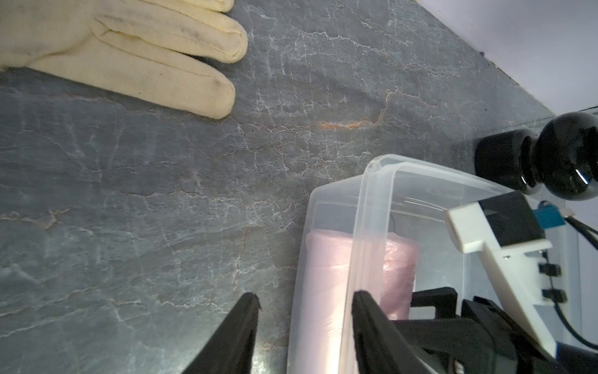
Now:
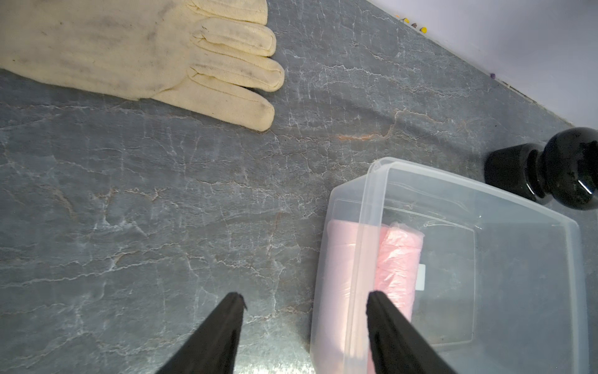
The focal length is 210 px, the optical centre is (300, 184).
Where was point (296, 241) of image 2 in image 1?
[272, 261]
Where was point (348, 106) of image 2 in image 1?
[333, 86]
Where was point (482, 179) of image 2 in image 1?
[473, 170]
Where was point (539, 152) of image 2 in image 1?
[533, 139]
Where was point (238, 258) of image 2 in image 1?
[192, 294]
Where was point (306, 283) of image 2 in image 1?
[285, 311]
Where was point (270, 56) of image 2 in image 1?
[226, 12]
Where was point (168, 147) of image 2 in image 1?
[70, 145]
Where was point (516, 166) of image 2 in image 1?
[510, 154]
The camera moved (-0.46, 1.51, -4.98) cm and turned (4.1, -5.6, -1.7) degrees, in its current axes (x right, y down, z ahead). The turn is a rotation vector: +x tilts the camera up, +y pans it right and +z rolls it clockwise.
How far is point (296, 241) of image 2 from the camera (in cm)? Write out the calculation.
In image 1: (272, 261)
Lens distortion: small
With the camera's turn undone = (272, 261) rotated by (-4.1, 5.6, 1.7) degrees = (290, 277)
Parallax in y = 277 − 241 = 36 px
Pixels from centre = 277 − 184 = 93 px
Depth = (focal length × move down − pixels from centre × move ahead) ÷ parallax = (210 × 1.51 − 93 × (-4.98)) ÷ 36 = (317.1 − (-463.14)) ÷ 36 = 780.24 ÷ 36 = 21.7 cm
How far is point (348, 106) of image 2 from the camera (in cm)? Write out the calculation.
In image 1: (333, 86)
Lens distortion: small
With the camera's turn undone = (333, 86) rotated by (-4.1, 5.6, 1.7) degrees = (356, 103)
Parallax in x = 356 − 348 = 8 px, too small to triangulate
Estimated depth ≈ 25.9 cm
